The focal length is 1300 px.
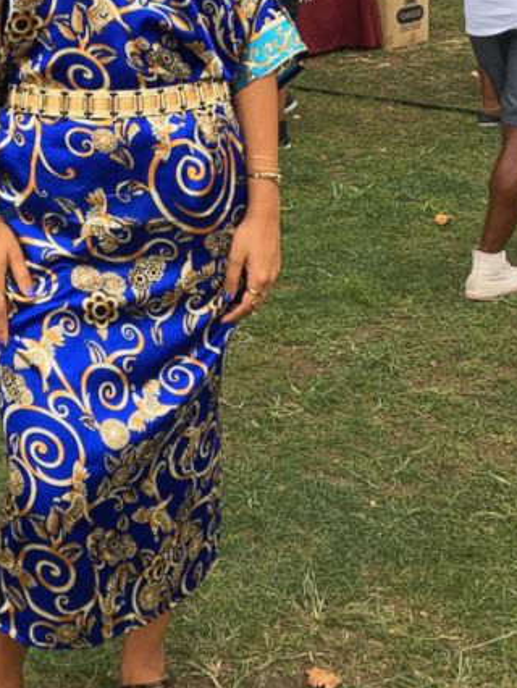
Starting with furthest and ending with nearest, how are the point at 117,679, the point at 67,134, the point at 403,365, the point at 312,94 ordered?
1. the point at 312,94
2. the point at 403,365
3. the point at 117,679
4. the point at 67,134

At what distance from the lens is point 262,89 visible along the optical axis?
2.20m

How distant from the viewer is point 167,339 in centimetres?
215

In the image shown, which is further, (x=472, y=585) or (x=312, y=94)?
(x=312, y=94)

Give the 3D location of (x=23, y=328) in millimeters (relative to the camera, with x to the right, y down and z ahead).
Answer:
(-383, -24, 2104)

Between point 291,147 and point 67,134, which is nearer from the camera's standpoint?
point 67,134

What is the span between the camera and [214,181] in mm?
2120

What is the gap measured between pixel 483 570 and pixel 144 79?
1.63m

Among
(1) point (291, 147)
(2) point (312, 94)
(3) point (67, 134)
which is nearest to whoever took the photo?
(3) point (67, 134)

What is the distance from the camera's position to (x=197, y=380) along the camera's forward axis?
2.20 m

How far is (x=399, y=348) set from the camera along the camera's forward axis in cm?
440

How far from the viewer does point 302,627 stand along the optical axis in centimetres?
296

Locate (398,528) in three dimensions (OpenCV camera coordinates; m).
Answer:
(0.34, 0.45, 3.34)

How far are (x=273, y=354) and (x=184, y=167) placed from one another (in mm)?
2322

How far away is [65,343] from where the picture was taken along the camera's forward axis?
2.08 metres

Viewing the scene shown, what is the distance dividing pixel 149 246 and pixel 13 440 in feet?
1.27

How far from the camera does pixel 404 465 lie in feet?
12.0

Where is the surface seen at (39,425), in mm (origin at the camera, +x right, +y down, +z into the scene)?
(-353, 131, 2093)

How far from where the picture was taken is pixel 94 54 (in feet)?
6.53

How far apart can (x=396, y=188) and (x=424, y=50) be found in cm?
374

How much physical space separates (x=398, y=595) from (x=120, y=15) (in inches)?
64.3

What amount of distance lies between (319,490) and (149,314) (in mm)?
1496

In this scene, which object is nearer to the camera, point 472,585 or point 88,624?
point 88,624
